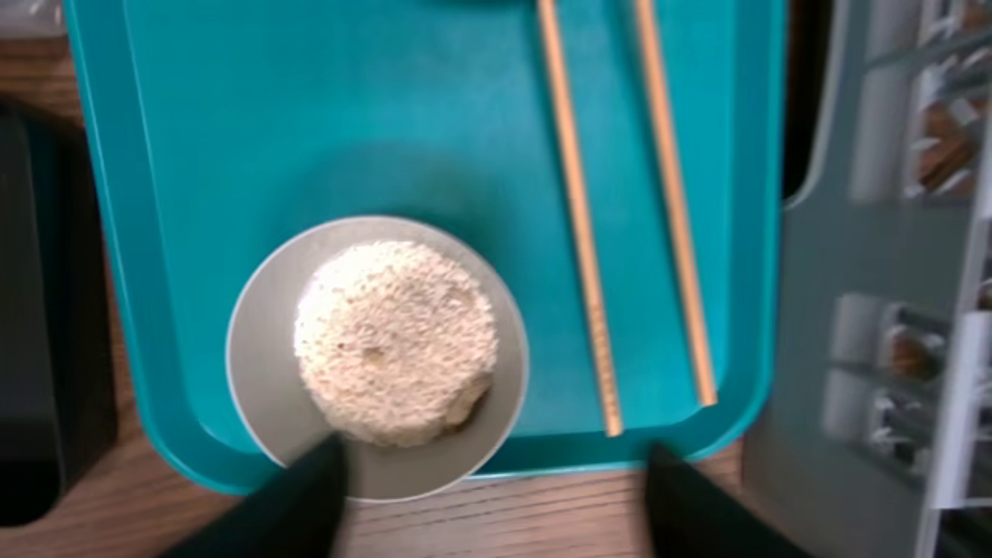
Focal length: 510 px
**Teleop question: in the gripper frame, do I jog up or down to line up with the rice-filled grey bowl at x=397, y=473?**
Down

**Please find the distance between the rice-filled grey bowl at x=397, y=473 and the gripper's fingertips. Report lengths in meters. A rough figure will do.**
~0.14 m

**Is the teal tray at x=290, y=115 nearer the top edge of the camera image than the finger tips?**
Yes

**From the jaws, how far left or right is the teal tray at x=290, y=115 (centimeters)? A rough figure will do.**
Left 9 cm

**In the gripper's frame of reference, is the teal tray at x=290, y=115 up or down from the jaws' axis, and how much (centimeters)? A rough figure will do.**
Up 4 cm

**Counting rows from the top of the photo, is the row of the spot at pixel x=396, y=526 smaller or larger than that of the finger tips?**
Larger

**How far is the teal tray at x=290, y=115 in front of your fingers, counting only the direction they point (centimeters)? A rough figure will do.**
~17 cm

